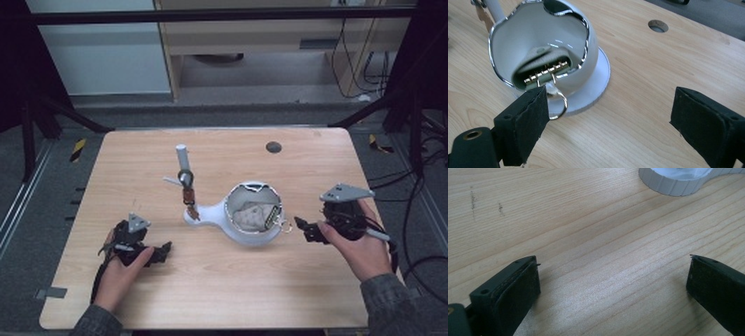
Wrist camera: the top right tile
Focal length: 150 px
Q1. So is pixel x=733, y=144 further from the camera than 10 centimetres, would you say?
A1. no

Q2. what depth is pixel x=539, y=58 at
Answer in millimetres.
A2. about 164 millimetres

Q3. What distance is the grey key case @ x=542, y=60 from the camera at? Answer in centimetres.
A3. about 15.8 centimetres

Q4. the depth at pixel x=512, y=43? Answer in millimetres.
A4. about 217 millimetres

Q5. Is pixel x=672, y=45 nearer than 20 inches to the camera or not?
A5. yes

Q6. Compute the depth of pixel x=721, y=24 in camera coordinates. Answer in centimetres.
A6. about 131.7 centimetres

